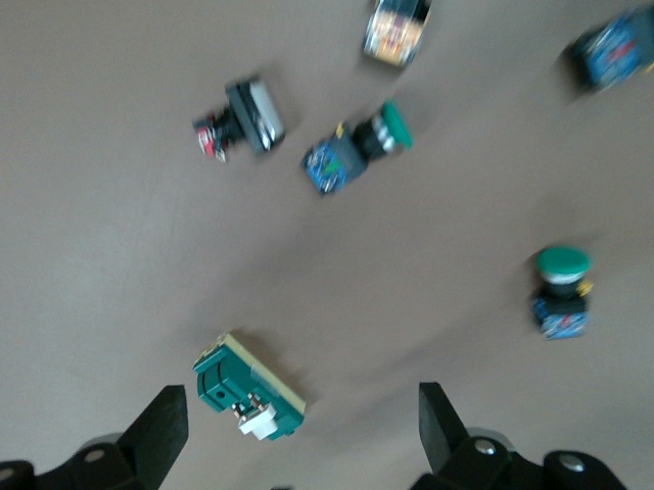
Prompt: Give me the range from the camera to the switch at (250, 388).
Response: 37.6 cm

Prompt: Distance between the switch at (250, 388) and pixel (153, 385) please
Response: 13.1 cm

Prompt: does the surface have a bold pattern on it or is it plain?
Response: it's plain, with no bold pattern.

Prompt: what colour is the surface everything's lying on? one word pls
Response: grey

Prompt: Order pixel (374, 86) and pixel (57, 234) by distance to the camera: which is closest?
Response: Pixel (374, 86)

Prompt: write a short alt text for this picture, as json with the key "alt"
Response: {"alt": "small electrical parts scattered on a plain grey surface, with black gripper fingers at the bottom edge"}

